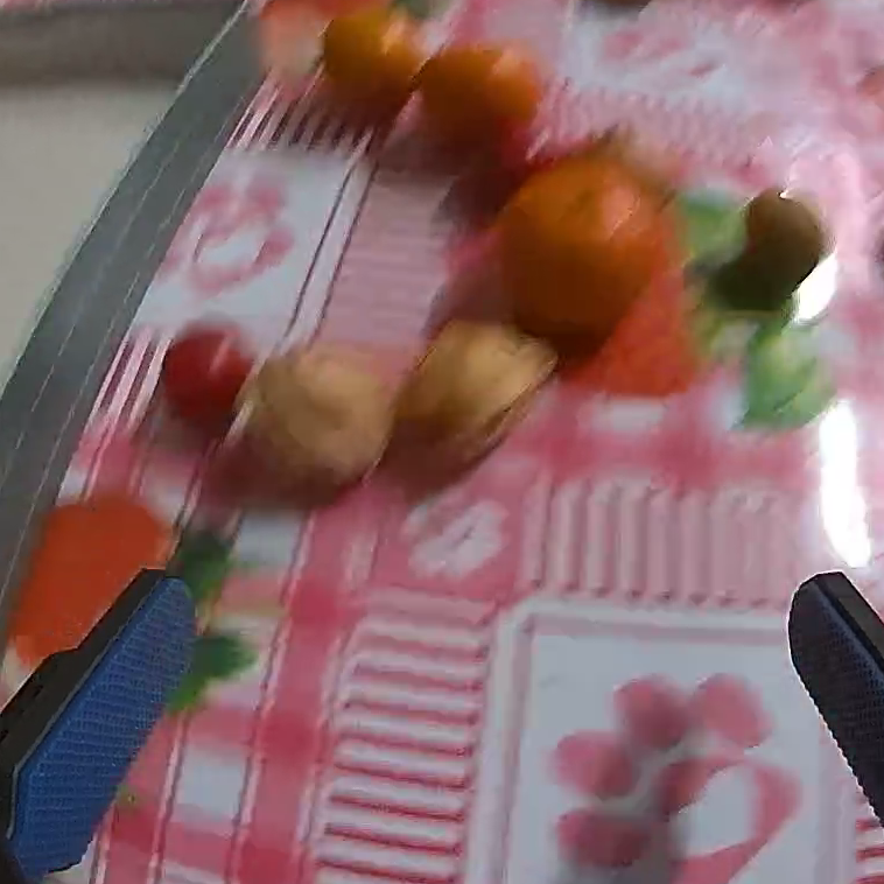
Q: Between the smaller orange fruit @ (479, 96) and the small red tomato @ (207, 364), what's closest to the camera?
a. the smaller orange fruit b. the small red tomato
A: b
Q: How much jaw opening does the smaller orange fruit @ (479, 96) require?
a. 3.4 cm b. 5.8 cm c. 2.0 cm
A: a
